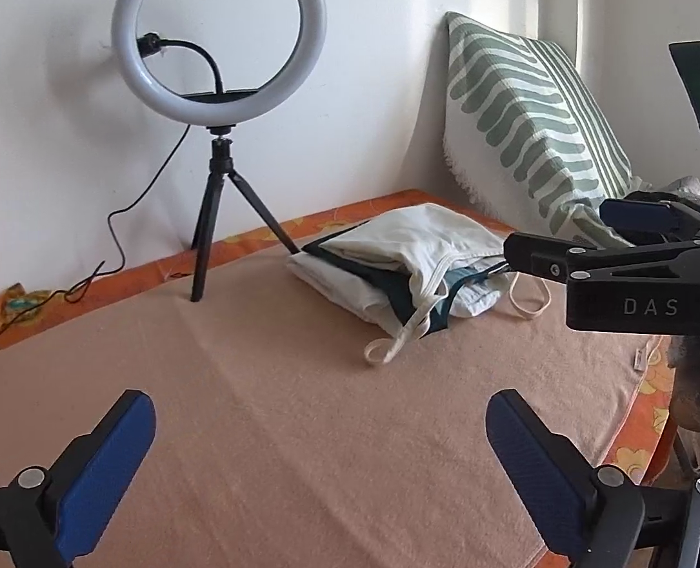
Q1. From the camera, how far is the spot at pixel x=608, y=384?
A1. I'd say 367 mm.

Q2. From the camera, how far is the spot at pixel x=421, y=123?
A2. I'd say 831 mm.

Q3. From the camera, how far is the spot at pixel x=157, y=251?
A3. I'd say 569 mm.

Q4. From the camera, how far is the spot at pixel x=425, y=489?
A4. I'd say 277 mm.

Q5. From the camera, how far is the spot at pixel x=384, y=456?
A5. I'd say 304 mm.

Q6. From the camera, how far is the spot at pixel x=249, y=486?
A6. I'd say 271 mm.

